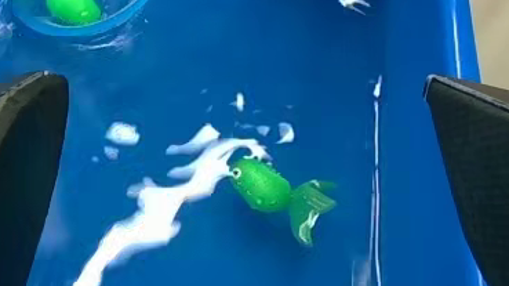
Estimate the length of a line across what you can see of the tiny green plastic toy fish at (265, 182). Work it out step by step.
Physical span ~ 3.4 cm
Edges: (235, 164), (320, 215)
Span in pixels = sqrt((320 - 235)**2 + (215 - 164)**2) = 99 px
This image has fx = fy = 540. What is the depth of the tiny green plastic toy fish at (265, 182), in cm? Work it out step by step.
Depth = focal length * physical span / span in pixels = 540 * 3.4 / 99 = 18.5 cm
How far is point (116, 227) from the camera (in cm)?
17.4
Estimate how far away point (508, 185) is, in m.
0.074
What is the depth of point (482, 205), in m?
0.081
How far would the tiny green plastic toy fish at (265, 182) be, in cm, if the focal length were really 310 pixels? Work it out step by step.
Depth = focal length * physical span / span in pixels = 310 * 3.4 / 99 = 10.6 cm
